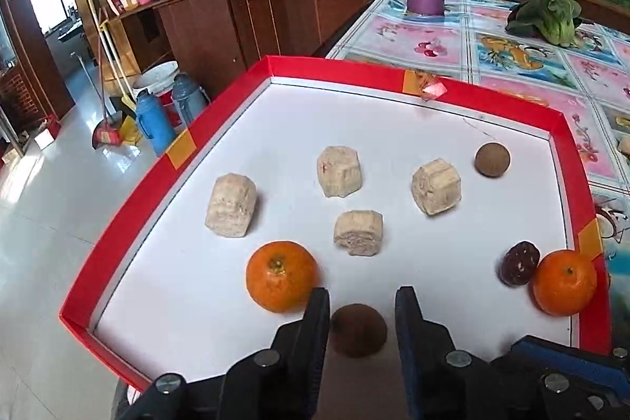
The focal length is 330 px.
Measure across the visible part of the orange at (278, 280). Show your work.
Physical size: about 3.2 cm
Endpoints: (261, 307), (301, 245)
Apparent size = sqrt((301 - 261)^2 + (307 - 245)^2) = 74 px
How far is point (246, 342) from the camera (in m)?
0.14
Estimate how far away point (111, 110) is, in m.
1.61
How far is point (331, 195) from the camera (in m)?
0.19
